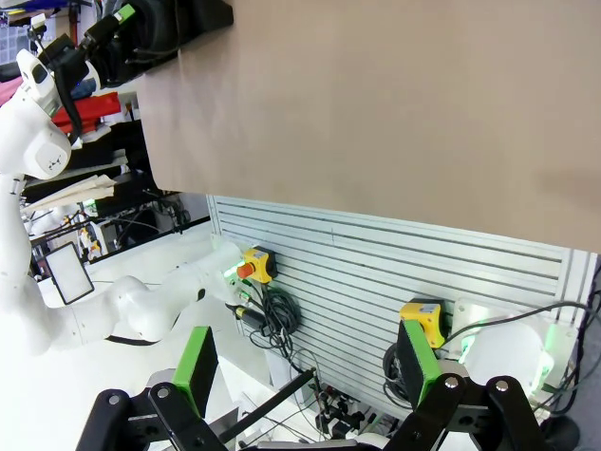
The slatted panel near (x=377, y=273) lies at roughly 71.1 centimetres from the camera.
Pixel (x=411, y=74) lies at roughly 38.3 centimetres from the camera.
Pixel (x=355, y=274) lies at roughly 75.5 centimetres from the camera.
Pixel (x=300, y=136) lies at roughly 54.7 centimetres from the camera.
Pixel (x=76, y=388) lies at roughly 137.5 centimetres from the camera.
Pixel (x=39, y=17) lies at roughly 36.4 centimetres from the camera.
